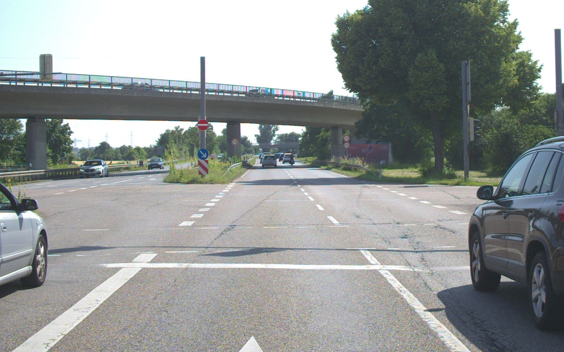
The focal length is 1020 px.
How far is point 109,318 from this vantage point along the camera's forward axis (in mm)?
9295

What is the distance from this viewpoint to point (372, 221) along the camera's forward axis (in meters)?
22.9

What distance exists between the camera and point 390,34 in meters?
61.0

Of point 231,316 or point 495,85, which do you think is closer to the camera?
point 231,316

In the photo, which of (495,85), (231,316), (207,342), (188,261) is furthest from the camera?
(495,85)

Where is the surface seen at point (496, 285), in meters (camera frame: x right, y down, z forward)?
(2.32, 1.18, 11.04)

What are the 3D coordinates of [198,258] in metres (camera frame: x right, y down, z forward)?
(-1.20, 1.17, 14.58)

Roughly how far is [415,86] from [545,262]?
54861 millimetres

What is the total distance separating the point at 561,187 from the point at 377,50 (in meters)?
53.6

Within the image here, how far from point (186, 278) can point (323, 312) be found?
2.90 meters

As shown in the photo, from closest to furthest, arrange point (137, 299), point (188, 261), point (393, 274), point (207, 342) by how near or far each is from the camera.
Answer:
point (207, 342)
point (137, 299)
point (393, 274)
point (188, 261)

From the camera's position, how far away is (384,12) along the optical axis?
6134 cm

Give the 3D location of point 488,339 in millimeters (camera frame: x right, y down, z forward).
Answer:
(1709, 1343, 8440)

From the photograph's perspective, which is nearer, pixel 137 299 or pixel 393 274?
pixel 137 299

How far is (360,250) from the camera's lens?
1604cm

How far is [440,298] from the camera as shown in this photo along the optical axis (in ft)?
35.5

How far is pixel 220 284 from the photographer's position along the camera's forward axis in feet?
38.7

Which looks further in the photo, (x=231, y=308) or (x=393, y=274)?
(x=393, y=274)

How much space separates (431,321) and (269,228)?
11.4 m

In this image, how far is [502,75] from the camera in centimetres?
5965

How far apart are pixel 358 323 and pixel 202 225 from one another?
1214 centimetres

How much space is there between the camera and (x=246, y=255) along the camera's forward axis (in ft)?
49.4

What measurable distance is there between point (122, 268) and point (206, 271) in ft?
3.72
